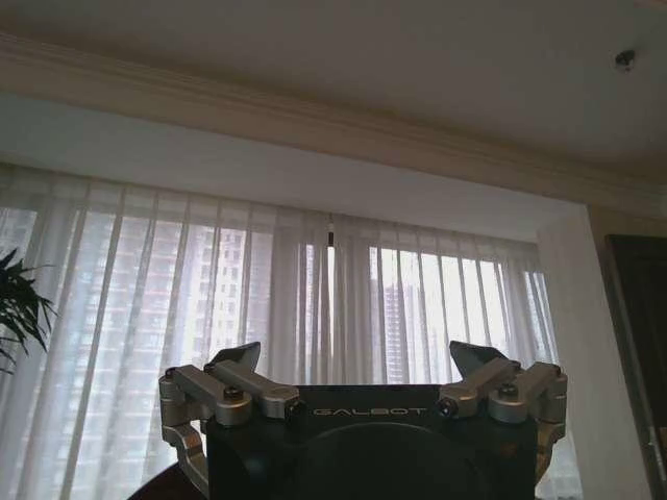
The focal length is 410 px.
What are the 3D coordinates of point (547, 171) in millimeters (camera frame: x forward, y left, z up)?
(2430, -1252, 499)

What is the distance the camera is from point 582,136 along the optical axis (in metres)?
2.25

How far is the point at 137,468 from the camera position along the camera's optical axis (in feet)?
6.78

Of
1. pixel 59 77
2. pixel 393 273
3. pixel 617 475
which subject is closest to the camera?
pixel 59 77

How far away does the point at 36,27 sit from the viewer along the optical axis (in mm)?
1586

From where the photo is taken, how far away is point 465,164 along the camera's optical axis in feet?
7.38

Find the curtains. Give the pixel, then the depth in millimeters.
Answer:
(262, 293), 2585 millimeters

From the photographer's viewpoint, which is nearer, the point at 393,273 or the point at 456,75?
the point at 456,75

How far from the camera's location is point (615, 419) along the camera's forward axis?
86.54 inches

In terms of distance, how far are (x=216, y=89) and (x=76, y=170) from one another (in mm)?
1011

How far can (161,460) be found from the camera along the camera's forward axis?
83.18 inches

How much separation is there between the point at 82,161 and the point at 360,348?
6.374ft

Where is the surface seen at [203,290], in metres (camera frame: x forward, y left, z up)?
(2.467, 0.799, -0.210)

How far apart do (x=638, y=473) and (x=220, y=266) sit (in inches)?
99.01

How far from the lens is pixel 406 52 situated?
1.69m

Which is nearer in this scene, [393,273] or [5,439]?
[5,439]

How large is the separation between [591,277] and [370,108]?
5.371ft

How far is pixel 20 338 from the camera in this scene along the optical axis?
1743 millimetres
